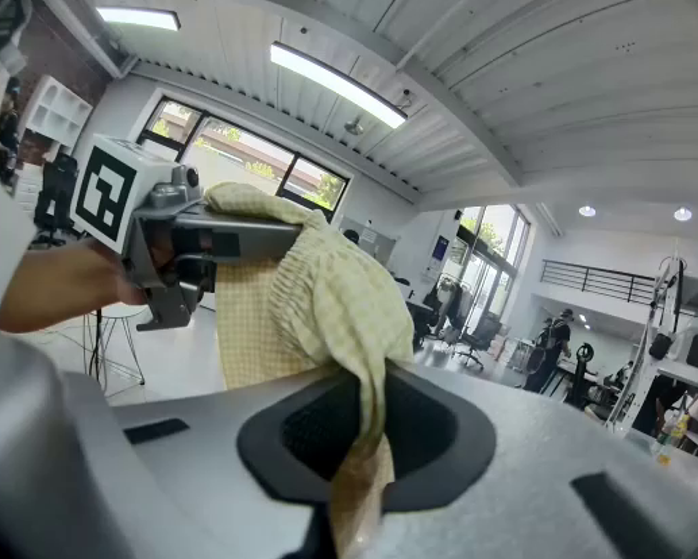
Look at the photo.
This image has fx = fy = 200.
> For this image, is the camera closer to point (521, 340) or not, when compared with point (238, 120)?
A: Yes
B: No
B
> Looking at this photo, what's the depth of point (350, 138)?
A: 4 ft
B: 12 ft
C: 8 ft
D: 6 ft
C
> Assess if point (400, 105) is at a larger distance from the camera than point (435, 353).
A: Yes
B: No
B
> how far between point (400, 105) and point (351, 176)
A: 14 ft
B: 9 ft
C: 5 ft
C
> What distance is point (367, 95) from the camera at?
A: 4 ft
B: 6 ft
A
> In this picture, how far from the camera is point (351, 176)?
A: 10 ft
B: 20 ft
C: 85 ft
D: 42 ft
A
> How far apart, point to point, are point (367, 95) and point (238, 120)?
A: 8 ft
B: 4 ft
A
> Point (350, 138) is how far from point (521, 340)?
A: 21 ft
B: 12 ft
A
